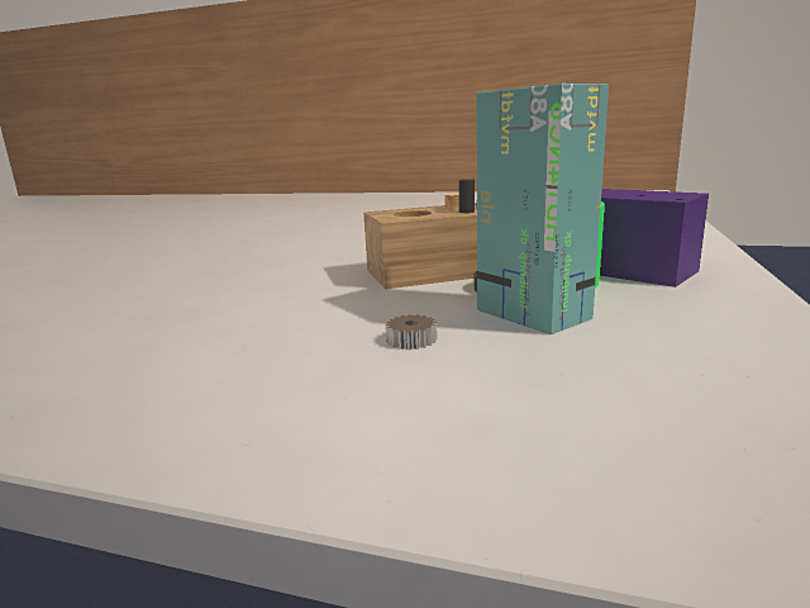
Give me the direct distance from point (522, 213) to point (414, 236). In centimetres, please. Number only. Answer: 13.2
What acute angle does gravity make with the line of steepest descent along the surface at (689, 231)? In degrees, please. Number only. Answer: 0
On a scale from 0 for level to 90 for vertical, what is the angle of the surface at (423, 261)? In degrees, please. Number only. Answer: 90
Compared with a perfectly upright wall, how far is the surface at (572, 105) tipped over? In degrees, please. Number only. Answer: 0
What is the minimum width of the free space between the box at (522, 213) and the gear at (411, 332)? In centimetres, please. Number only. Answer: 5.6
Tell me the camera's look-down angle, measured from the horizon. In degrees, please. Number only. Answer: 18
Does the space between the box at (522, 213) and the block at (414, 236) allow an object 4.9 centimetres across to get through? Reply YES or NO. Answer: YES
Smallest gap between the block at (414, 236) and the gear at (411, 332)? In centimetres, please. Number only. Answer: 10.6
